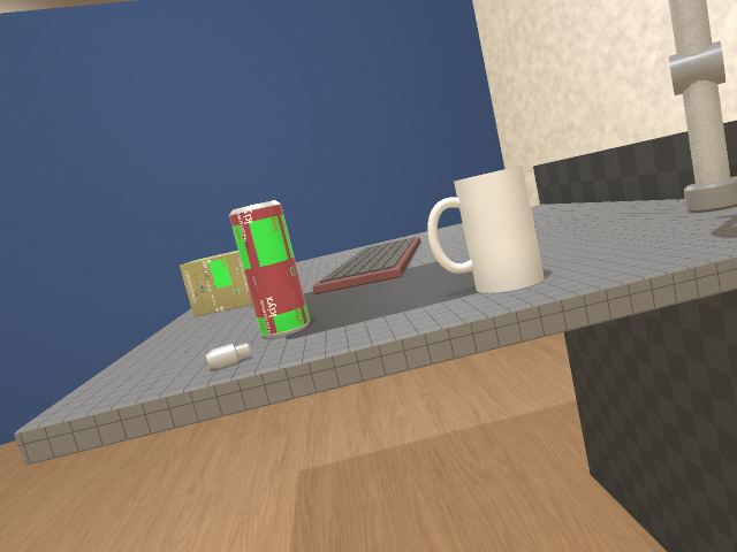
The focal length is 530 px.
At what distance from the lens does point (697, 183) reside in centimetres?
70.9

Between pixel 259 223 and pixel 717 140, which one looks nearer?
pixel 259 223

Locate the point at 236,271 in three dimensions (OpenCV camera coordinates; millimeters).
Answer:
(-200, -6, 807)

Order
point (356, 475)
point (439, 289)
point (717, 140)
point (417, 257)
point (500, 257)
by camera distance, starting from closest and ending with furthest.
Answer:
point (500, 257), point (439, 289), point (717, 140), point (417, 257), point (356, 475)

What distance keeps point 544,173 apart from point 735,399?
0.723 meters

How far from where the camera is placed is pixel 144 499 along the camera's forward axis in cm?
209.1

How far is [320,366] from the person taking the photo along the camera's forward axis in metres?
0.429

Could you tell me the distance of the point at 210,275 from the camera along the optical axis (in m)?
0.813

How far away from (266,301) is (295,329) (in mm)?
40

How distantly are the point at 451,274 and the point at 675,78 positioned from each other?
0.382 m

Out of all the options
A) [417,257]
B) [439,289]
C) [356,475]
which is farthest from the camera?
[356,475]

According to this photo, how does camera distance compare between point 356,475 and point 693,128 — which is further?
point 356,475

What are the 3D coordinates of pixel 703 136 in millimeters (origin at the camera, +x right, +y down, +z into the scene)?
(430, -180, 685)

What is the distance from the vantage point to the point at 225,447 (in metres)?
2.417

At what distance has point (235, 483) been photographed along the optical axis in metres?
2.048

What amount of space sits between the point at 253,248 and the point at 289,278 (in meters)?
0.046

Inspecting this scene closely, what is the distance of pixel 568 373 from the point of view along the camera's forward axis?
235.9 cm

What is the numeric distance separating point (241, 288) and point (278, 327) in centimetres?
29.9

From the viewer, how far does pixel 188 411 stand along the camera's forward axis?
1.396 ft

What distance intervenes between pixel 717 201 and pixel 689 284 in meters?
0.314

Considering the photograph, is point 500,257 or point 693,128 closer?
point 500,257

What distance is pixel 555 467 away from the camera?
166.0 cm

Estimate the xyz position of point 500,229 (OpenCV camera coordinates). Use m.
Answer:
(0.123, -0.043, 0.495)
